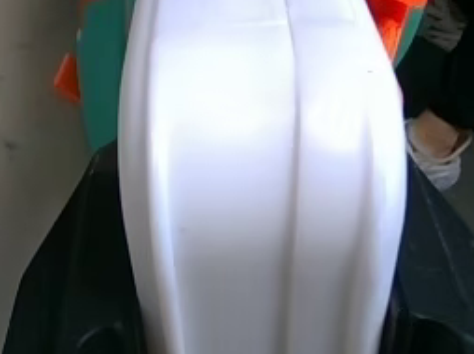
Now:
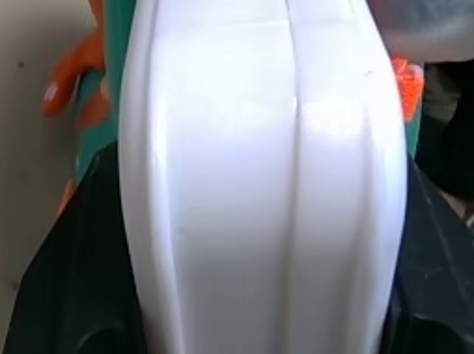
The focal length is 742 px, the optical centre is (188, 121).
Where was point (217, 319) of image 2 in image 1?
moved
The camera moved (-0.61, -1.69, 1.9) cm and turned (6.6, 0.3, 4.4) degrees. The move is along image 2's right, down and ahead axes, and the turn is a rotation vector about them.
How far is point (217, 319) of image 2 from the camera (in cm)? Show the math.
Match in image 1: it moved, so can't triangulate
Depth by eye: about 7.7 cm
